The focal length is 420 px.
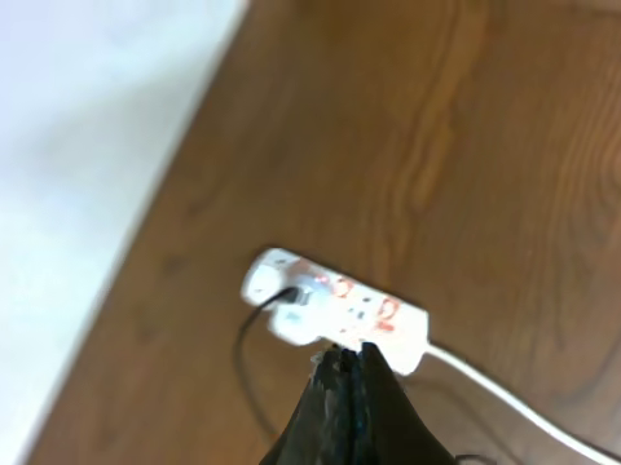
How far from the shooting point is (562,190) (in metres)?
0.413

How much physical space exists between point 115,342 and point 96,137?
277mm

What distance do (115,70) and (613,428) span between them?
609mm

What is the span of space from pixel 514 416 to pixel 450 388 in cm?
6.3

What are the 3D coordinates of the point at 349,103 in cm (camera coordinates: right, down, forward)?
(5.1, -16.3, 52.9)

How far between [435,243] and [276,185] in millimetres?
215

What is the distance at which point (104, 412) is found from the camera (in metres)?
0.566

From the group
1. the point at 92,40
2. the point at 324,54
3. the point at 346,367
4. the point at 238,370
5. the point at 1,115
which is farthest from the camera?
the point at 324,54

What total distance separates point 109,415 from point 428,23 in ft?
2.121

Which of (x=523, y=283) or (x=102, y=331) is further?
(x=102, y=331)

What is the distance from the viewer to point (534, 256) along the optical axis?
1.347ft

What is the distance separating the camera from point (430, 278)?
17.57 inches

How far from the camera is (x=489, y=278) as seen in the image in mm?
423

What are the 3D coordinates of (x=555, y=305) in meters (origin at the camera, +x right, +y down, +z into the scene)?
(0.240, 0.072, 0.395)

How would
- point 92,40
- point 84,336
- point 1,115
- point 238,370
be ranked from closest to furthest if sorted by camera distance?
point 1,115 → point 92,40 → point 238,370 → point 84,336

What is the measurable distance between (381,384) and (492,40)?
0.514 meters

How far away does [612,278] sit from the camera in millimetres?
381

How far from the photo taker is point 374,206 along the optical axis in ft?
1.600

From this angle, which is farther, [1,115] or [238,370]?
[238,370]

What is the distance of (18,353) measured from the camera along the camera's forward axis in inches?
19.34

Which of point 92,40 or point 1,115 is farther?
point 92,40

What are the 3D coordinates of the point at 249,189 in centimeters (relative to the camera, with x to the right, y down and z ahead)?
(-7.9, -5.7, 55.8)

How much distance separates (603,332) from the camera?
37.5 cm
